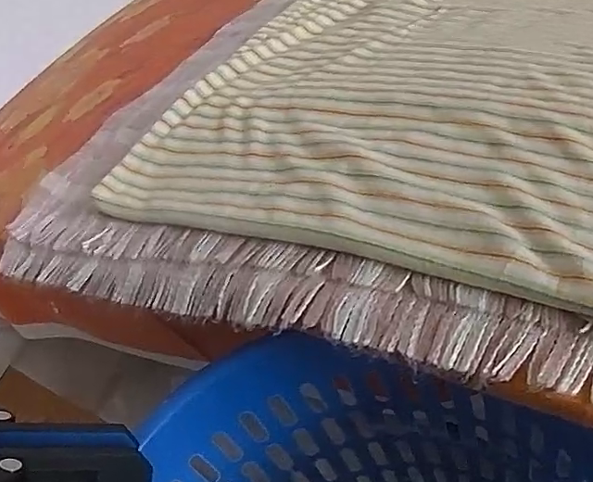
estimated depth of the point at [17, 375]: 0.814 m
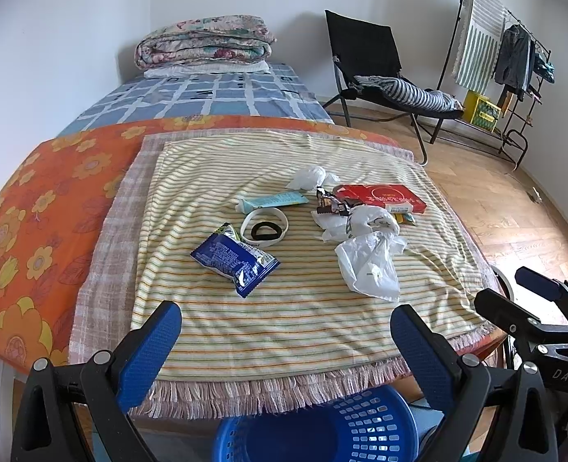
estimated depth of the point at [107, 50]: 0.780 m
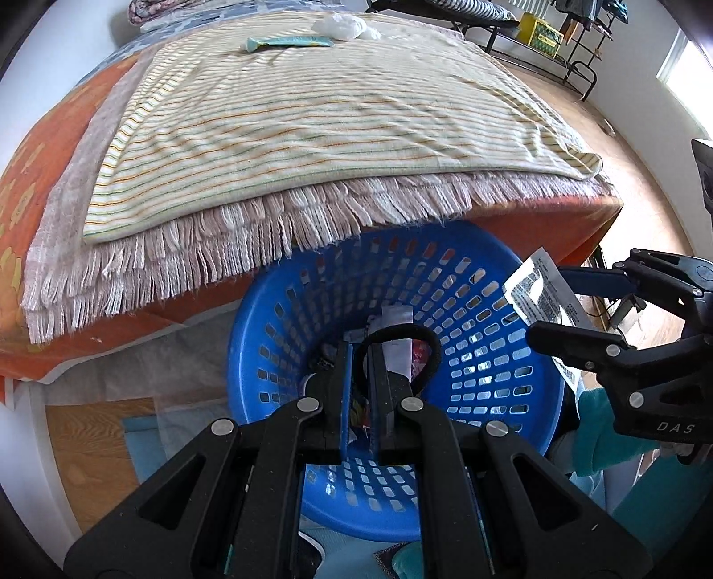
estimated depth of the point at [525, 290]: 0.137 m
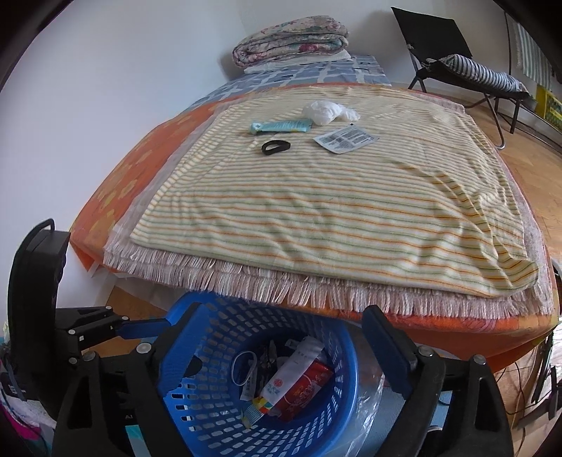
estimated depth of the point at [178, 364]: 0.073 m
